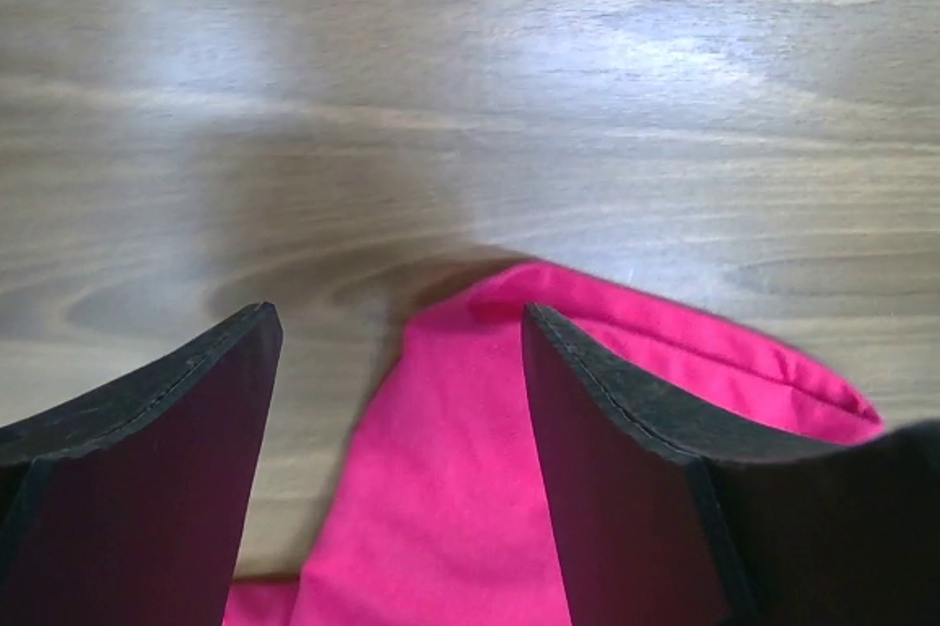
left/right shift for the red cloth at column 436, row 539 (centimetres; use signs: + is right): 1.0
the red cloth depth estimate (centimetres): 20.3
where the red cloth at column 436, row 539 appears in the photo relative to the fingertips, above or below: below
